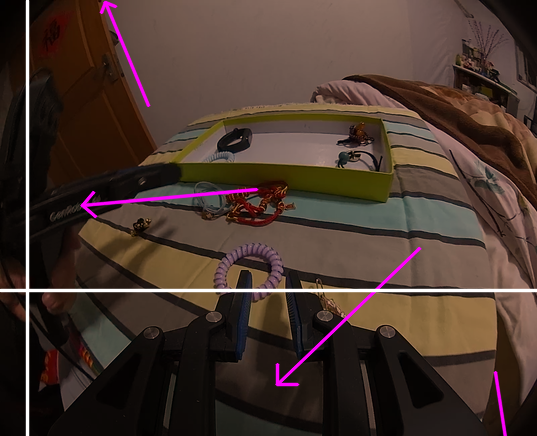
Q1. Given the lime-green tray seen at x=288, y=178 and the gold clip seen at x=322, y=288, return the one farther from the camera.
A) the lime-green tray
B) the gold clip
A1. A

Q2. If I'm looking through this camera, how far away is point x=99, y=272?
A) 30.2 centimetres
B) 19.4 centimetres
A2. B

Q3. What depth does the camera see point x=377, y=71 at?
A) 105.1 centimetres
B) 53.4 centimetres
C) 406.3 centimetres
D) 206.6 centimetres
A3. A

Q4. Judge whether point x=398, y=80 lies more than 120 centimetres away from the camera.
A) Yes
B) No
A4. B

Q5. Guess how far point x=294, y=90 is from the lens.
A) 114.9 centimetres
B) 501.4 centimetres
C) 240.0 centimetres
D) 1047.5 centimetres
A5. A

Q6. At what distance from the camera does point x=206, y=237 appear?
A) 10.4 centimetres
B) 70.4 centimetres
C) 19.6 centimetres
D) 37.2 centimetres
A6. C

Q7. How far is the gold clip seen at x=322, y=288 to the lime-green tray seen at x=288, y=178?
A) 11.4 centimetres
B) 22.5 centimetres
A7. A

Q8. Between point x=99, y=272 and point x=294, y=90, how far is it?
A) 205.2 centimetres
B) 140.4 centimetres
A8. B

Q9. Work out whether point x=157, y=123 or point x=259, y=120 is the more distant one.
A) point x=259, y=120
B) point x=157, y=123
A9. B

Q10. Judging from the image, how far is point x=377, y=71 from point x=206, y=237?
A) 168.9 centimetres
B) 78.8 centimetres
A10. A

